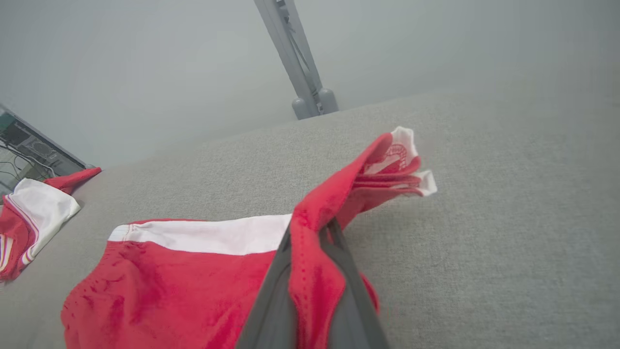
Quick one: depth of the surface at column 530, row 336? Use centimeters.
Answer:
12.9 cm
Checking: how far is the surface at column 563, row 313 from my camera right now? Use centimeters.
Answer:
13.0 cm
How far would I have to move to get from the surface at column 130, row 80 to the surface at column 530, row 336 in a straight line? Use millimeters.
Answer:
873 mm
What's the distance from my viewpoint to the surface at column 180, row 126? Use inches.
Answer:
29.9 in
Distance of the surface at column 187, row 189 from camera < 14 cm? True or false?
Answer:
false
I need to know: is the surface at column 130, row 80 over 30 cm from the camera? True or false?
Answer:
true
